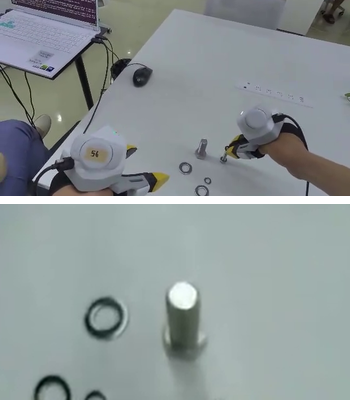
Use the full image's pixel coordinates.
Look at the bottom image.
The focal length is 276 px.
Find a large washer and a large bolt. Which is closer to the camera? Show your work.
Large washer: pixel (106, 318), depth ≈ 20.7 cm
Large bolt: pixel (182, 321), depth ≈ 15.5 cm
Depths: 15.5 < 20.7
Answer: large bolt
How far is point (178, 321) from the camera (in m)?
0.156
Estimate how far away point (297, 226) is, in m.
0.273
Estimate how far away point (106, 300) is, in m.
0.215
